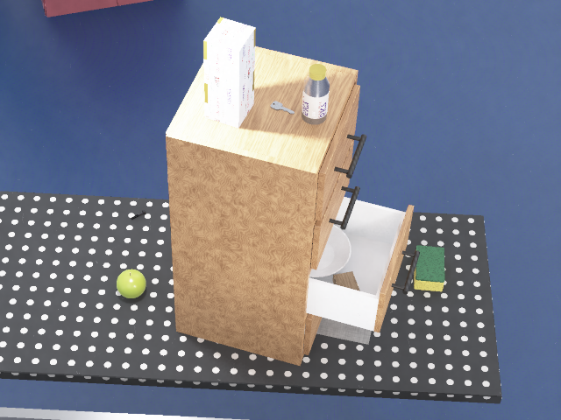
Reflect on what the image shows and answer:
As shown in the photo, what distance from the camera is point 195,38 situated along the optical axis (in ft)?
13.96

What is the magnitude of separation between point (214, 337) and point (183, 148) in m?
0.56

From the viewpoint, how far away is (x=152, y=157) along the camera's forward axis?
12.662 feet

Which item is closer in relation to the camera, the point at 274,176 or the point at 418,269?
the point at 274,176

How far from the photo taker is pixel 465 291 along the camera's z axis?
2.65m

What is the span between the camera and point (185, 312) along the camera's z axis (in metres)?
2.49

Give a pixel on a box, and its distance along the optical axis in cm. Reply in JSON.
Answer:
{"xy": [229, 72], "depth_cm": 203.1}

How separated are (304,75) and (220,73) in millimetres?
235

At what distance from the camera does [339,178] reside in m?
2.28

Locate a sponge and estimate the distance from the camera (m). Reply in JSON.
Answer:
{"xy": [429, 269], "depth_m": 2.641}

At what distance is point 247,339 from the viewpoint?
8.180 feet

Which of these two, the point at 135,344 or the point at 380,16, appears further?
the point at 380,16

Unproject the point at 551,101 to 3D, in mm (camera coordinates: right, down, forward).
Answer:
(942, -376, 4101)

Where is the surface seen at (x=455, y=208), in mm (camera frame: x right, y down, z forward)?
(556, -4, 3757)

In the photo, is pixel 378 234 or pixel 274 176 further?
pixel 378 234

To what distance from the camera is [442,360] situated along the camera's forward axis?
2528 mm

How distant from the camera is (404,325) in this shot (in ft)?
8.48

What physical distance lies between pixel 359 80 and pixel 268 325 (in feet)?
6.14

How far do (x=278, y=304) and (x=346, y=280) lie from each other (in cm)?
15.9
